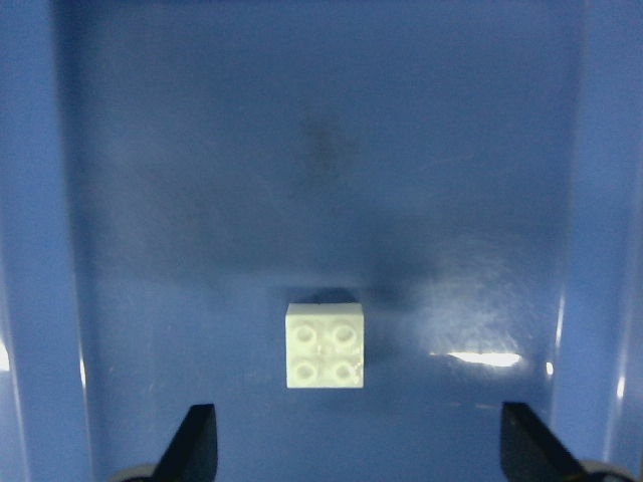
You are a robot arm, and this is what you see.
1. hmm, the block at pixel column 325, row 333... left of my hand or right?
left
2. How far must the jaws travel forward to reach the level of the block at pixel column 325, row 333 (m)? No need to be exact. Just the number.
0.03
